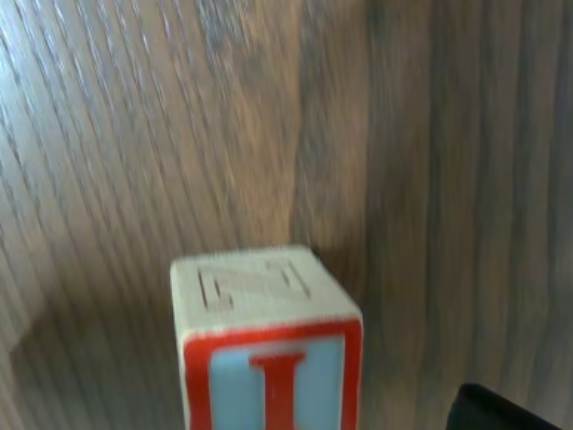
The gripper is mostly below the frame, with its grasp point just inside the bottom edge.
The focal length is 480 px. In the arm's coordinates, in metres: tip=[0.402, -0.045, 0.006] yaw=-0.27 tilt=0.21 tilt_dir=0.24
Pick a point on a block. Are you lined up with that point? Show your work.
Block: at (267, 315)
Where the gripper would land: (211, 409)
Error right in the image ≈ 0.007 m
Error up in the image ≈ 0.026 m
Image right, in the arm's axes = (cos(yaw), sin(yaw)) = (cos(-0.27), sin(-0.27)) = (0.964, -0.267)
Image up, in the arm's axes = (-sin(yaw), cos(yaw)) = (0.267, 0.964)
Move = error right · image right + error up · image up = 0.007 · (0.964, -0.267) + 0.026 · (0.267, 0.964) = (0.014, 0.023) m
New position = tip + move = (0.402, -0.045) + (0.014, 0.023) = (0.416, -0.022) m
Distance to move = √(0.014² + 0.023²) = 0.027 m
Lined up (within 0.02 m)? 0.027 ≥ 0.02, so no
